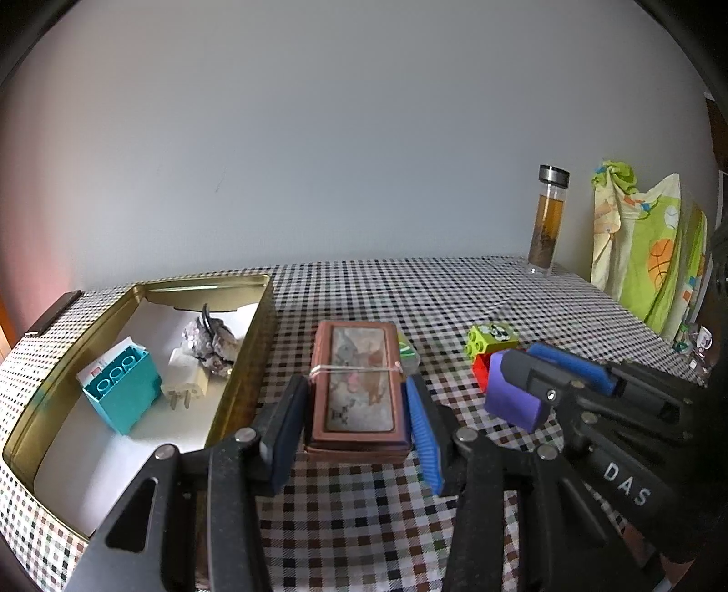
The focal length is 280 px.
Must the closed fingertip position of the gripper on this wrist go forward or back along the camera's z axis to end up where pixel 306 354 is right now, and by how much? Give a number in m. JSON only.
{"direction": "forward", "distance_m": 0.124}

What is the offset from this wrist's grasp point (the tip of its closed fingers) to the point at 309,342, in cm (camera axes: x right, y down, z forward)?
(-4.6, -0.4, 14.1)

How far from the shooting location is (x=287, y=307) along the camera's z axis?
1.086ft

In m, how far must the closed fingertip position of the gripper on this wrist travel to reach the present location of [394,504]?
0.08

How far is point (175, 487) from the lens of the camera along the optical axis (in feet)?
0.17

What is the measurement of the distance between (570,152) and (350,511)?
0.76 m

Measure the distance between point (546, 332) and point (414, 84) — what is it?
426 mm

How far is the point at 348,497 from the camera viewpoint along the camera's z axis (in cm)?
13.8

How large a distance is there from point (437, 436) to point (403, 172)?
0.44m

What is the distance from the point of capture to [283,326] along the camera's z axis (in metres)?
0.30

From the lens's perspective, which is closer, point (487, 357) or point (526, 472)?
point (526, 472)

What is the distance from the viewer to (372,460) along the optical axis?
102 mm

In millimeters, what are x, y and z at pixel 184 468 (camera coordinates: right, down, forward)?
(-52, 47, 63)

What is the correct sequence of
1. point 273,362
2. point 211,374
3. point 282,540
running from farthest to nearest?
point 273,362 → point 211,374 → point 282,540

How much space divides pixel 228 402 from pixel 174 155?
428 mm

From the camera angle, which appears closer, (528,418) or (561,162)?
(528,418)

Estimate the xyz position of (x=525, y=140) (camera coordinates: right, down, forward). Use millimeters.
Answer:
(341, -344, 404)

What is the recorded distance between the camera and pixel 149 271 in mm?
417

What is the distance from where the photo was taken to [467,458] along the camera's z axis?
0.219 ft

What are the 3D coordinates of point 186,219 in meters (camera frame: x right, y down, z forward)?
(-0.289, -0.157, 0.392)

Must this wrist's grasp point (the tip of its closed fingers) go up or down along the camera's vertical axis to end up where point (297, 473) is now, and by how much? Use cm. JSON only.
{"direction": "down", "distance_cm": 6.7}

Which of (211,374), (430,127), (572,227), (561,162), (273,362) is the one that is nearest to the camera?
(211,374)

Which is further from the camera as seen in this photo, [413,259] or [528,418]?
[413,259]

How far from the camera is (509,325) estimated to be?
30.2 centimetres

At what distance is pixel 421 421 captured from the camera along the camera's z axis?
0.09 meters

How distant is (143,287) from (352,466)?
1.038 ft

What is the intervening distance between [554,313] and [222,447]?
42.1 cm
